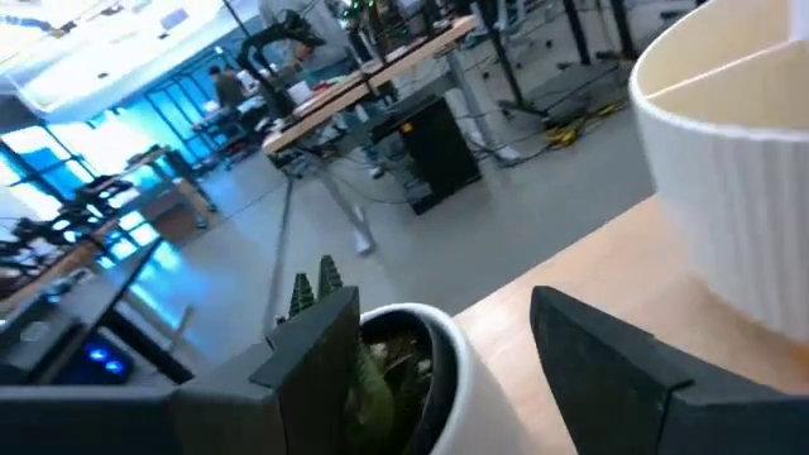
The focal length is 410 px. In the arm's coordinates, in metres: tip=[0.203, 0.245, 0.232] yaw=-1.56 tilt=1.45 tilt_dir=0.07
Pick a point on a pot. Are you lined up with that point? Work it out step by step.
Pot: pixel (484, 430)
Where the gripper would land if lowered straight down: (470, 348)
Error right in the image: about -0.003 m
Error up in the image: about -0.018 m
Image right, in the arm's axes = (cos(yaw), sin(yaw)) = (cos(-1.56), sin(-1.56)) = (0.011, -1.000)
Image up, in the arm's axes = (-sin(yaw), cos(yaw)) = (1.000, 0.011)
Move = error right * image right + error up * image up = -0.003 * (0.011, -1.000) + (-0.018) * (1.000, 0.011) = (-0.018, 0.003) m
Goal = tip + move = (0.203, 0.245) + (-0.018, 0.003) = (0.185, 0.248) m
Distance to move = sqrt((-0.018)^2 + 0.003^2) = 0.018 m
Lined up (within 0.02 m)? 0.018 < 0.02, so yes
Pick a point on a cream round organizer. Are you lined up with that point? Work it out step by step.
Cream round organizer: pixel (751, 30)
Where the gripper would land if lowered straight down: (470, 348)
Error right in the image: about 0.136 m
Error up in the image: about 0.085 m
Image right, in the arm's axes = (cos(yaw), sin(yaw)) = (cos(-1.56), sin(-1.56)) = (0.011, -1.000)
Image up, in the arm's axes = (-sin(yaw), cos(yaw)) = (1.000, 0.011)
Move = error right * image right + error up * image up = 0.136 * (0.011, -1.000) + 0.085 * (1.000, 0.011) = (0.086, -0.135) m
Goal = tip + move = (0.203, 0.245) + (0.086, -0.135) = (0.289, 0.110) m
Distance to move = sqrt(0.086^2 + (-0.135)^2) = 0.160 m
Lined up (within 0.02 m)? 0.160 >= 0.02, so no
